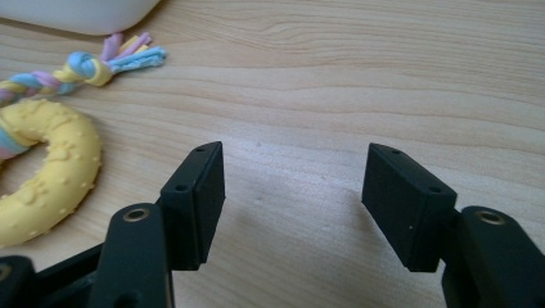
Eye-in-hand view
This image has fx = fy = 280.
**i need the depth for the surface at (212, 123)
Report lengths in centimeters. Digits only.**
14.0

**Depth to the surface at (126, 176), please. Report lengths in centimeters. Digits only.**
12.9

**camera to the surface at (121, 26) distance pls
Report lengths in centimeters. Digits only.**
17.0

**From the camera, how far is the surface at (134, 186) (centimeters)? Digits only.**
12.6

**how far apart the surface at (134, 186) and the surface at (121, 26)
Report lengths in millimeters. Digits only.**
108

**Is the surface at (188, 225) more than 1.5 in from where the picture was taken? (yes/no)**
Yes.

